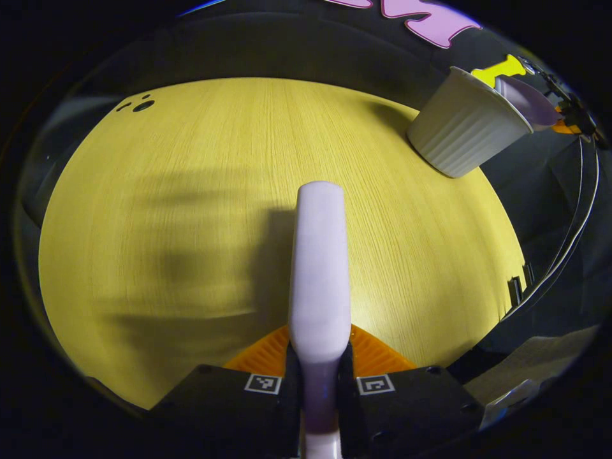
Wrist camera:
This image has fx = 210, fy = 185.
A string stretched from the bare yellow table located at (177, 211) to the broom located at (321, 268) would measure 5.6 inches.
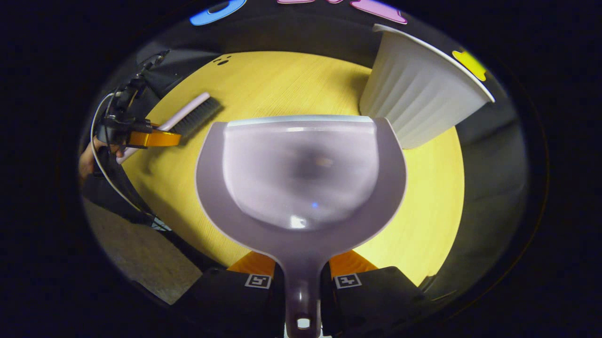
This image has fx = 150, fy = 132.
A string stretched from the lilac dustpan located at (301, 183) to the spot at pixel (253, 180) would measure 2.0 inches.
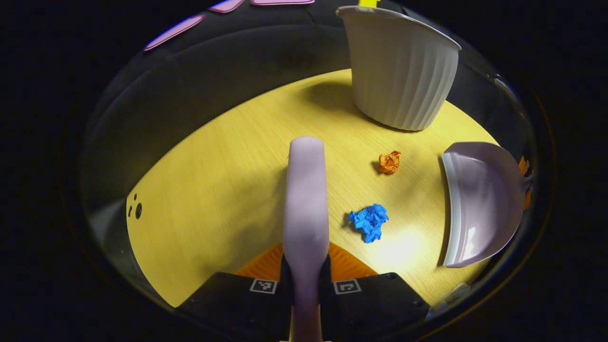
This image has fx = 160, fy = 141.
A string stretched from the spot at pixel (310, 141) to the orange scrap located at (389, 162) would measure 4.6 inches.
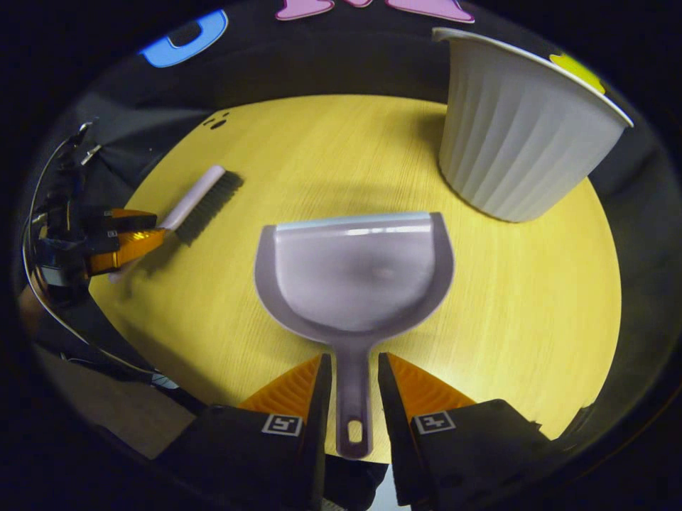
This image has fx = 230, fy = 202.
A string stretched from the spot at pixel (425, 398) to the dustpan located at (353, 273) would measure 5.6 inches.
